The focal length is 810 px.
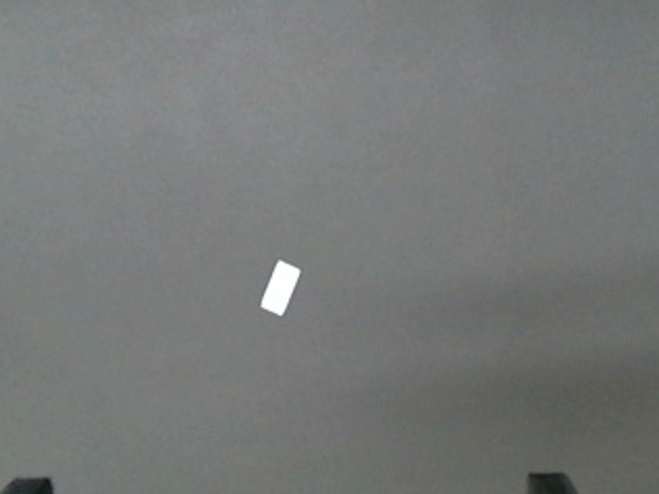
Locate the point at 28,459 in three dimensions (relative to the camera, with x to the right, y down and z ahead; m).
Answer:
(-0.224, 0.158, 0.606)

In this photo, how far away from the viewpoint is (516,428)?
1.906 feet

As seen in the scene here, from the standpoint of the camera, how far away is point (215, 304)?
57.7cm

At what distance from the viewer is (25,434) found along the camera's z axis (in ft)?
1.970

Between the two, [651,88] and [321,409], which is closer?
[651,88]

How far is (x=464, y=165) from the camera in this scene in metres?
0.553

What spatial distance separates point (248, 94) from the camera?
55.4 cm

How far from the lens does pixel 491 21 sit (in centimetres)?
53.8

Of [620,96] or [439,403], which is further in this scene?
[439,403]

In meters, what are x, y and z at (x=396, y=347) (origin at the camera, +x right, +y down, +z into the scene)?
(0.047, 0.071, 0.575)

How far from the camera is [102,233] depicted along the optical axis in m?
0.575

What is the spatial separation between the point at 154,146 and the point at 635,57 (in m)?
0.334

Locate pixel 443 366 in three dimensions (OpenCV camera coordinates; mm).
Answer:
(81, 85, 576)

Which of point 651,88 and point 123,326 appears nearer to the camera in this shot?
point 651,88

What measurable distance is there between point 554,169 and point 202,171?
24.3 cm

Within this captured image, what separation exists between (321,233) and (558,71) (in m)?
0.196

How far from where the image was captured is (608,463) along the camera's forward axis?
581 mm

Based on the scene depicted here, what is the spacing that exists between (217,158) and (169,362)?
5.96 inches

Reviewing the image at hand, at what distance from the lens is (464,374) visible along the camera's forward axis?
577 millimetres

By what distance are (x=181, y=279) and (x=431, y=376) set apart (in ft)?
0.626

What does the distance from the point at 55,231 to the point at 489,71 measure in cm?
32.4
